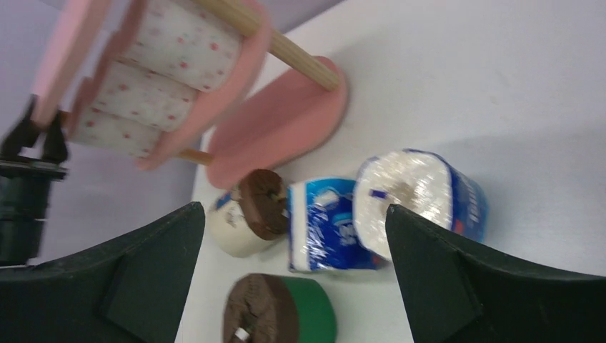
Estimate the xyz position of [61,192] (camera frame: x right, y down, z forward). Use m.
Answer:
(-0.499, 0.045, 0.641)

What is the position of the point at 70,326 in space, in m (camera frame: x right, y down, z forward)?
(-0.047, 0.032, 0.063)

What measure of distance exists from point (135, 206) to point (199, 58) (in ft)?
1.674

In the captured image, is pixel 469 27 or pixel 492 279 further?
pixel 469 27

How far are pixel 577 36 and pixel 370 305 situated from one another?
0.376 metres

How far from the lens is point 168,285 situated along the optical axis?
10.8 cm

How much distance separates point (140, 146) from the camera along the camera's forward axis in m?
0.494

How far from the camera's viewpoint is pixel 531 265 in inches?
3.05

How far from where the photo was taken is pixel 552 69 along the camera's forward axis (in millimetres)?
324

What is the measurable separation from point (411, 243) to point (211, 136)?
68.7 cm

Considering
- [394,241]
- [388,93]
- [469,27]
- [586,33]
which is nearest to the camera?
[394,241]

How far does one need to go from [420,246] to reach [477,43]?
1.249 ft

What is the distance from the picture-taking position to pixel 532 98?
32.9 cm

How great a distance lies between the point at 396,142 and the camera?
43.1cm

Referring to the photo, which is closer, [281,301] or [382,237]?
[382,237]

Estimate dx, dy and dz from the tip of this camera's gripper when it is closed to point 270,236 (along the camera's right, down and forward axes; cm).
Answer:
(-4.3, 8.0, 32.1)

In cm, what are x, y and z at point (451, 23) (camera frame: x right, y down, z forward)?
(20.5, -20.1, 41.8)

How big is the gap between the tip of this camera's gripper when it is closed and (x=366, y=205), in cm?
17.4

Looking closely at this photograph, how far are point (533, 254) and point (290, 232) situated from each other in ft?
0.844

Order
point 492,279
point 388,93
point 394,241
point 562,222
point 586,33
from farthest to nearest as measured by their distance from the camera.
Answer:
1. point 388,93
2. point 586,33
3. point 562,222
4. point 394,241
5. point 492,279

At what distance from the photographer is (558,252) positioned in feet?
0.932

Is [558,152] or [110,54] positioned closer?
[558,152]

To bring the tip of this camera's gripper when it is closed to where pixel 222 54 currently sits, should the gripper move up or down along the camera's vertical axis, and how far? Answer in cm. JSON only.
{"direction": "up", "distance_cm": 16.5}

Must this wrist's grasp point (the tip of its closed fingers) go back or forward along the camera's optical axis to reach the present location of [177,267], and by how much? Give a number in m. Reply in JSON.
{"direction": "back", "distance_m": 0.034}

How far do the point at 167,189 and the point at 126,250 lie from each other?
78.0 cm

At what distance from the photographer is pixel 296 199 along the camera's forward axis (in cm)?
39.3

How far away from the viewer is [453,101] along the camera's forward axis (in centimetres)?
38.9
